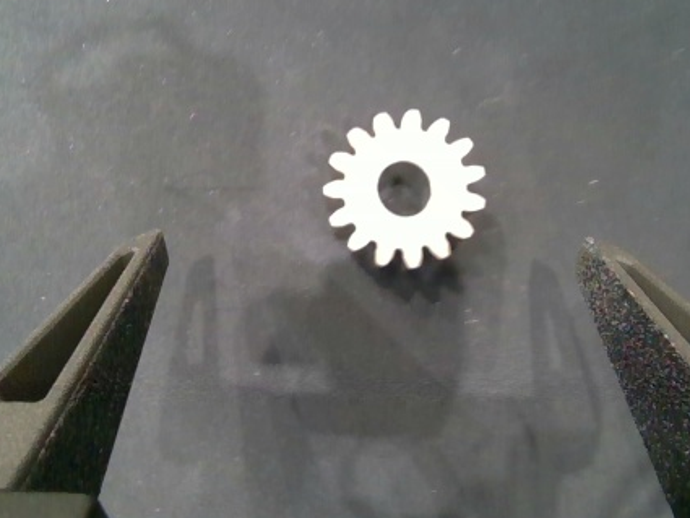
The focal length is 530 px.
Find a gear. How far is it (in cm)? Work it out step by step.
Position in the image: (413, 145)
Edges: (348, 246), (450, 143)
Apparent span = √((450 - 348)² + (246 - 143)²) = 145 px
Actual span ≈ 3.9 cm
Depth = focal length · actual span / apparent span = 530 · 3.9 / 145 = 14.3 cm
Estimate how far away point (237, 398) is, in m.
0.163
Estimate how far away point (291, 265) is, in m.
0.164
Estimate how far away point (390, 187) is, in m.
0.152
